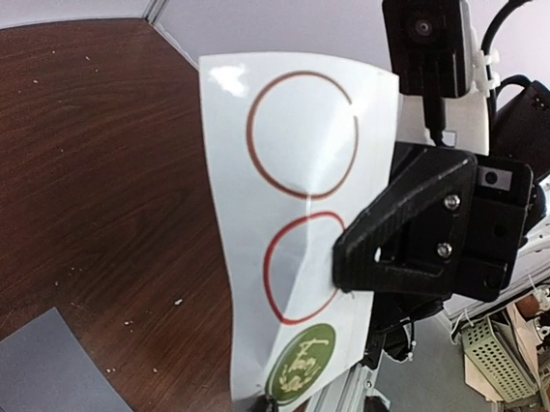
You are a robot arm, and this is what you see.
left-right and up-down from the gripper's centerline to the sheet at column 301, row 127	1 centimeter left; 8 centimeters up
